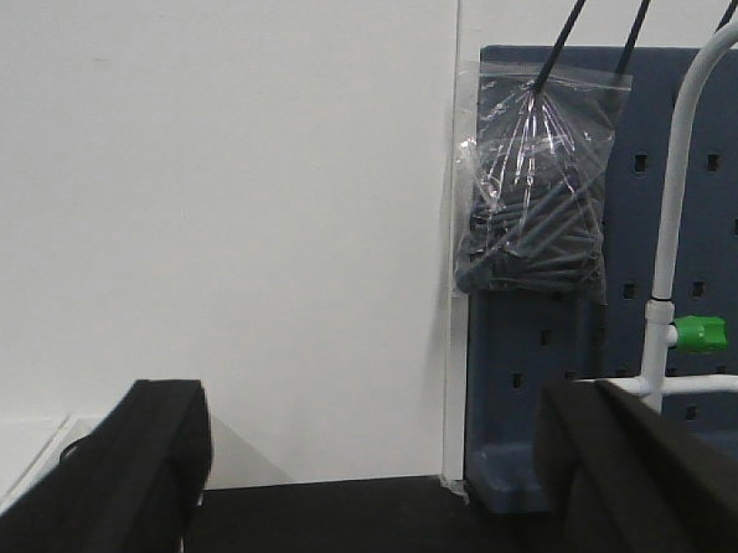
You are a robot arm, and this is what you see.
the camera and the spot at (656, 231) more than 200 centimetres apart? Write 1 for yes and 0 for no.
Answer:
0
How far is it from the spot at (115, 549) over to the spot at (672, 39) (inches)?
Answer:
33.3 inches
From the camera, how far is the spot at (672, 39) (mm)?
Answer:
748 millimetres
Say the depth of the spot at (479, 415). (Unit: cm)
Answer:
80.5 centimetres
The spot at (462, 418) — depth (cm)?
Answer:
81.7 centimetres
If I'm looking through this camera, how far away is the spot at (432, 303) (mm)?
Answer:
793 millimetres
